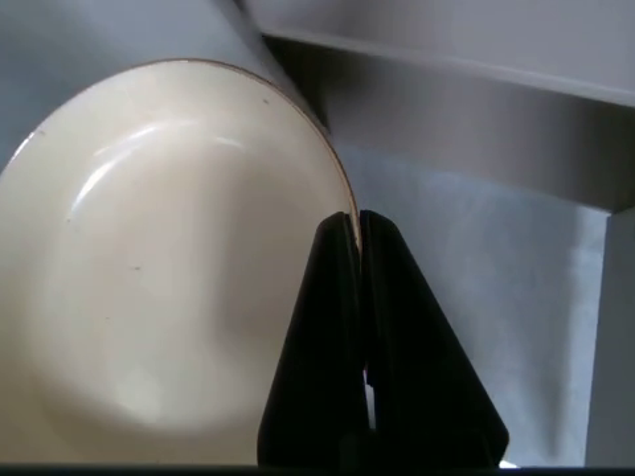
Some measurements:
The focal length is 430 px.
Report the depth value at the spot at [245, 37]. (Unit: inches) The depth is 14 in.
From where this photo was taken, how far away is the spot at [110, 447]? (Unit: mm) Looks like 146 mm.
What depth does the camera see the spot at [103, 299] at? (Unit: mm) 164 mm from the camera.
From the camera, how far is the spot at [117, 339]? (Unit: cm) Its depth is about 16 cm.
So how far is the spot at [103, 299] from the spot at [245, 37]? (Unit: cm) That's roughly 27 cm.
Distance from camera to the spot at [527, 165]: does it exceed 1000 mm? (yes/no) no
